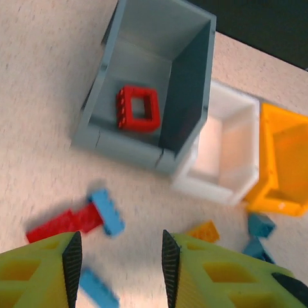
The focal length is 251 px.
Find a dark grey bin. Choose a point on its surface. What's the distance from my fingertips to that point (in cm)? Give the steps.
Where the fingertips would meet: pixel (122, 245), depth ~ 9.3 cm
Dark grey bin: pixel (194, 70), depth ~ 37.9 cm
Forward = object depth - fingertip depth = 37.9 - 9.3 = 28.6 cm
Right of the fingertips ~ 11.5 cm
Down from the fingertips ~ -16.0 cm
Total distance = sqrt(forward**2 + right**2 + down**2) = sqrt(28.6**2 + 11.5**2 + (-16.0)**2) = 34.7 cm
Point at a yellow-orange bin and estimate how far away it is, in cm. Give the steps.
Pixel: (291, 159)
Opposite edges: (280, 213), (299, 114)
Apparent size = sqrt((299 - 280)**2 + (213 - 114)**2) = 101 px
True size ~ 18.3 cm
Distance from the camera = focal length * true size / apparent size = 251 * 18.3 / 101 = 45.5 cm
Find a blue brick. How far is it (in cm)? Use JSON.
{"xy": [107, 210], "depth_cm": 33.4}
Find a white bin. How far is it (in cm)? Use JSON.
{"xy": [220, 156], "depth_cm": 46.0}
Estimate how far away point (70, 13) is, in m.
0.44
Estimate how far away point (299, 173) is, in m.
0.45
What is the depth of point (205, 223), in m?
0.39
